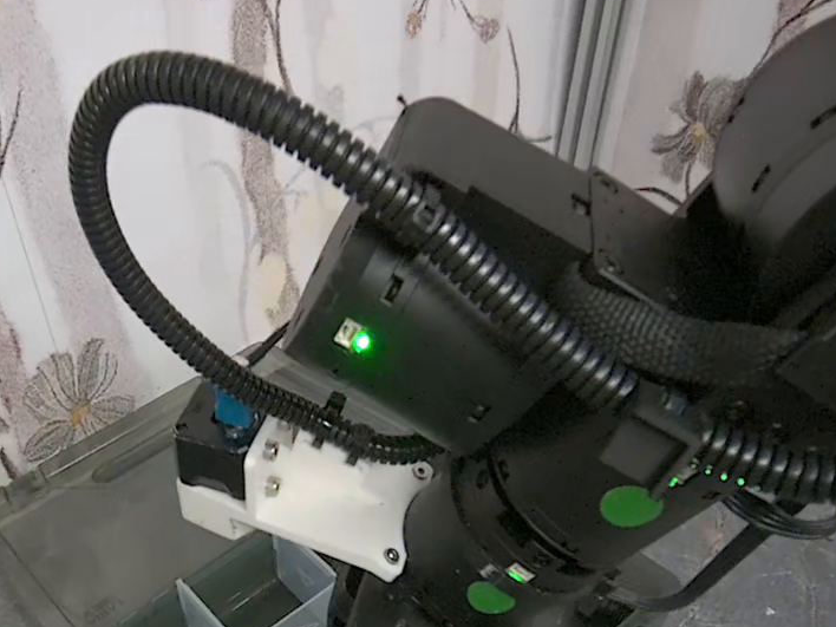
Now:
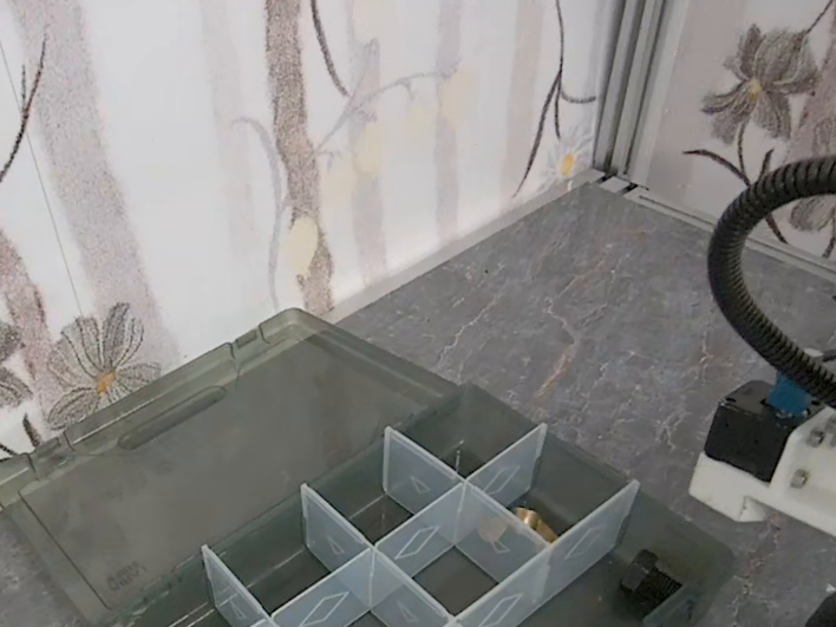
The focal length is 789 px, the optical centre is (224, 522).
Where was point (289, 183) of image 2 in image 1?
[258, 222]
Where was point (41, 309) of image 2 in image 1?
[17, 346]
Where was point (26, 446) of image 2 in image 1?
[3, 479]
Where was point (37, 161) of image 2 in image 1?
[12, 204]
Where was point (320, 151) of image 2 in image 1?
[287, 191]
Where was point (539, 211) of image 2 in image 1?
hidden
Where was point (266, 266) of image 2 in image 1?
[236, 301]
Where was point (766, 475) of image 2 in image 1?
moved
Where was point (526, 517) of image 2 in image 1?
hidden
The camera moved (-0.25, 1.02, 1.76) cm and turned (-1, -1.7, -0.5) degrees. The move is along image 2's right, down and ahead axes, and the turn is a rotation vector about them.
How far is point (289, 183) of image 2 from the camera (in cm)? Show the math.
In image 1: (258, 222)
Lens distortion: small, but non-square pixels can throw off triangulation
Depth ≈ 65.4 cm
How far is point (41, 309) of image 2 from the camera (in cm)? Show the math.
In image 1: (17, 346)
Lens distortion: small, but non-square pixels can throw off triangulation
Depth ≈ 57.6 cm
